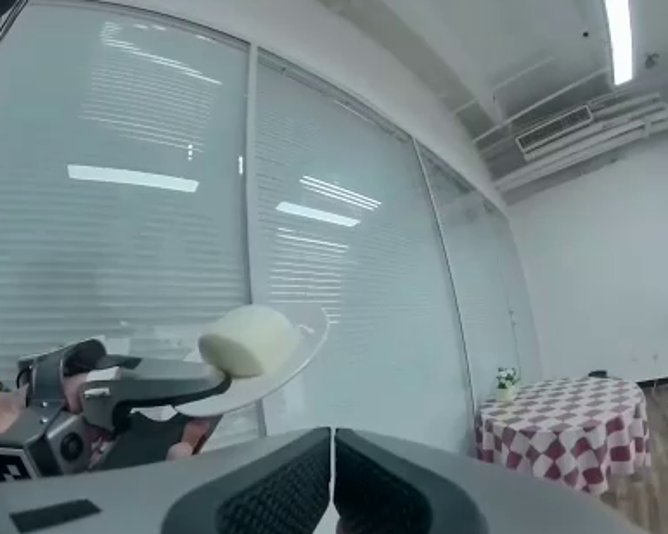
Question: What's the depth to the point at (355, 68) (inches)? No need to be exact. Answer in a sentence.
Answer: The point at (355, 68) has a depth from the camera of 60 inches.

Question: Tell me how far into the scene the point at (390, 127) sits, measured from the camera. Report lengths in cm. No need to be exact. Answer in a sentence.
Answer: From where the picture was taken, the point at (390, 127) is about 153 centimeters away.

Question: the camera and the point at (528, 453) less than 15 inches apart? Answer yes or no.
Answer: No

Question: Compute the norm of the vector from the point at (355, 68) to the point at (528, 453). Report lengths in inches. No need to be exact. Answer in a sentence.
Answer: From the point at (355, 68) to the point at (528, 453) it is 88 inches.

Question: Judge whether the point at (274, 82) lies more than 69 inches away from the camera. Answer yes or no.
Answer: No

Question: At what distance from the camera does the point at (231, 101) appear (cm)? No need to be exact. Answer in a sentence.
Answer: Looking through the camera, the point at (231, 101) is about 82 centimeters away.

